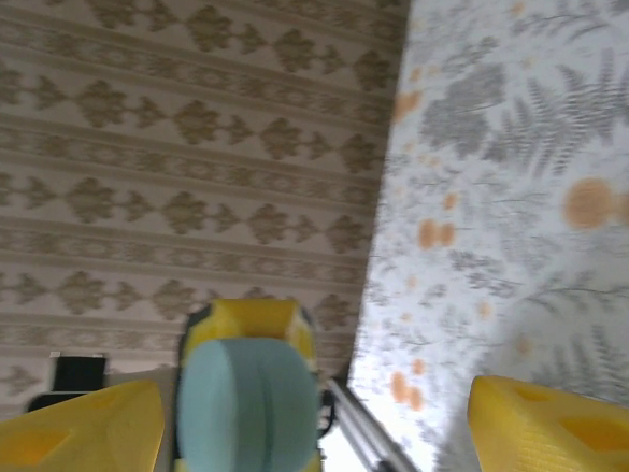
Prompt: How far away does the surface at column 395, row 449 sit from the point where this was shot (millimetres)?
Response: 539 mm

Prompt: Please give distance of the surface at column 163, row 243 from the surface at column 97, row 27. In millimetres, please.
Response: 325 mm

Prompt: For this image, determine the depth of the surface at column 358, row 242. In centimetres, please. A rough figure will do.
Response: 75 cm

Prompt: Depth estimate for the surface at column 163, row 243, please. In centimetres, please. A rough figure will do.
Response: 66 cm

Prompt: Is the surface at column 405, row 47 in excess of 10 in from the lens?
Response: yes

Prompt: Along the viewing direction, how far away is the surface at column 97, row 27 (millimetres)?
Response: 592 mm

